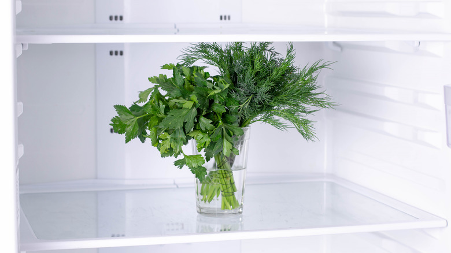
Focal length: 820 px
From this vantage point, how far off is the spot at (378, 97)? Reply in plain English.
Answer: Approximately 116.4 cm.
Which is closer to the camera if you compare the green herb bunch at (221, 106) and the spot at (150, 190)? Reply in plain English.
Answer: The green herb bunch at (221, 106) is closer to the camera.
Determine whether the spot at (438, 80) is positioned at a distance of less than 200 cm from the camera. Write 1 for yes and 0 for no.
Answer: 1
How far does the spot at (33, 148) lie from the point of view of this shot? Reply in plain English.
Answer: It's about 119.4 cm away.
